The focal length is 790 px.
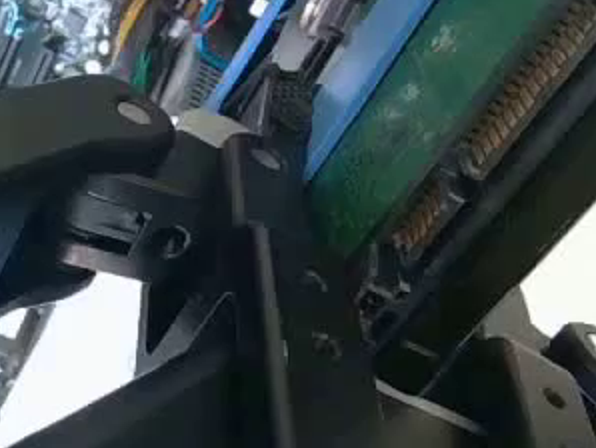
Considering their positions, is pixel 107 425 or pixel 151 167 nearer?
pixel 107 425

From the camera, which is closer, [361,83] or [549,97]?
[549,97]

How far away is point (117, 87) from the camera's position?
0.112 m

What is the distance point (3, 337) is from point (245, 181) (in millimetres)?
386

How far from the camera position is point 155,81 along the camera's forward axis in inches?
17.00

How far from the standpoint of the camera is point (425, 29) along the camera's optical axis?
0.379ft

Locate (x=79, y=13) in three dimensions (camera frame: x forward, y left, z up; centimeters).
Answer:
(43.7, 12.2, 11.8)

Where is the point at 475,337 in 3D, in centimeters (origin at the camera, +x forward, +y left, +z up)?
(10.9, -2.4, -1.5)

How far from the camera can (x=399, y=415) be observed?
0.296ft

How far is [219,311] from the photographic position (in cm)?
9.6

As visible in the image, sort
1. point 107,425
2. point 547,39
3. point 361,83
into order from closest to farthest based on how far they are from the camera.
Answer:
point 107,425 < point 547,39 < point 361,83

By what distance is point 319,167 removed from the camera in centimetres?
12.7

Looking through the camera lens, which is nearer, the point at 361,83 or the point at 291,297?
the point at 291,297

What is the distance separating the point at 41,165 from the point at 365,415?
0.046 m

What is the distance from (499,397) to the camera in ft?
0.314

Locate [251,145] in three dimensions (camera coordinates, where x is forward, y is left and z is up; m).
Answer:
(0.118, 0.007, 0.012)

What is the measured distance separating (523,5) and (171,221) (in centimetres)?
5.4

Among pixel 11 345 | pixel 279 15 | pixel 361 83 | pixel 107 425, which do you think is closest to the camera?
pixel 107 425

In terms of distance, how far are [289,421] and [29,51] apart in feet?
1.396

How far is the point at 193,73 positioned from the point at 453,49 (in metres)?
0.259

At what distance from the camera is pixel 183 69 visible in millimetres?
361

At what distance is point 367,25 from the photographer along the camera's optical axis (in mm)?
131
